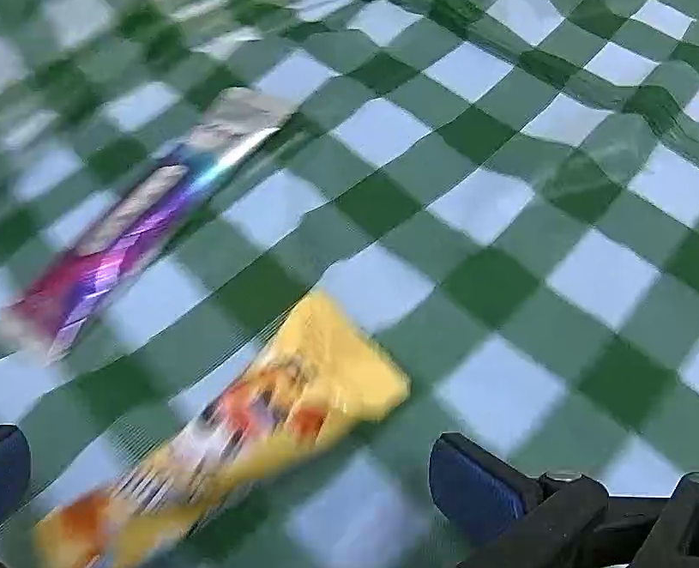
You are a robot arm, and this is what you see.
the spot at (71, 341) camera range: 20.7 cm
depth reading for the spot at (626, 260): 19.6 cm
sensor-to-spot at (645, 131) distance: 23.0 cm
